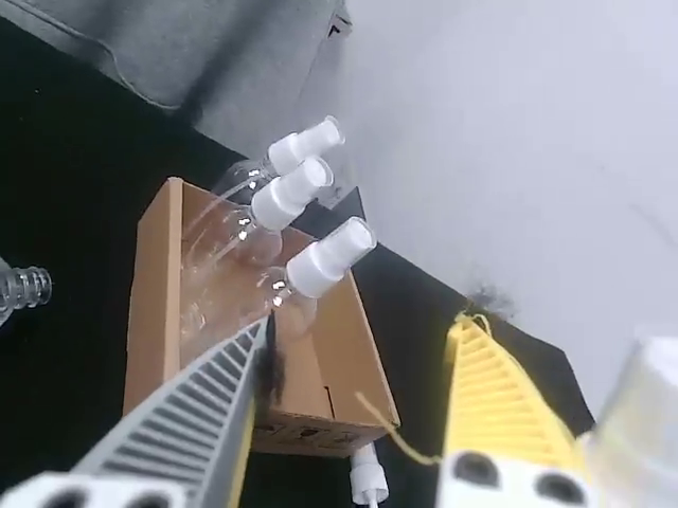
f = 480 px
<question>Which object has the greater depth, the point at x=507, y=176 or the point at x=417, y=420?</question>
<answer>the point at x=507, y=176</answer>
<question>How much farther off is the point at x=573, y=108 than the point at x=191, y=291 (mm)?</question>
<answer>654 mm</answer>
<question>Let me know the depth of the point at x=319, y=361. I need it in mm.</question>
<answer>366 mm</answer>
<question>From where the camera sits, does the point at x=425, y=39 lie nearer than the point at x=465, y=328? True or false?</question>
<answer>false</answer>
<question>how far apart the point at x=319, y=361 and the point at x=573, y=108
I need it in mm.</question>
<answer>827 mm</answer>
